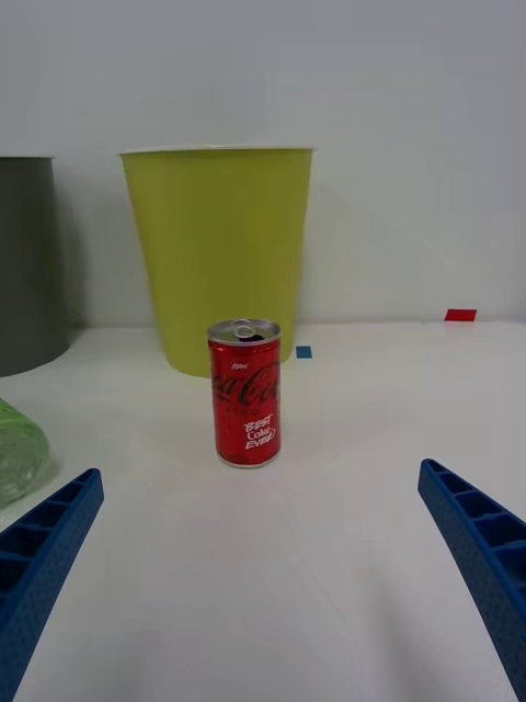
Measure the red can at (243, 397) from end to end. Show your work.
Real size ≈ 10.9 cm
Edge pixels: (243, 320), (243, 465)
Apparent size = 465 − 320 = 145 px
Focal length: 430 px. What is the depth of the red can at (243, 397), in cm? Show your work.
Distance = focal length × real size / apparent size = 430 × 10.9 / 145 = 32.3 cm
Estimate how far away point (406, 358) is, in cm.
51.4
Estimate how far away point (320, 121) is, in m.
0.524
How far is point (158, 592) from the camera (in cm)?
23.3
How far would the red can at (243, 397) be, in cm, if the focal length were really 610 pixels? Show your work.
Distance = focal length × real size / apparent size = 610 × 10.9 / 145 = 45.9 cm
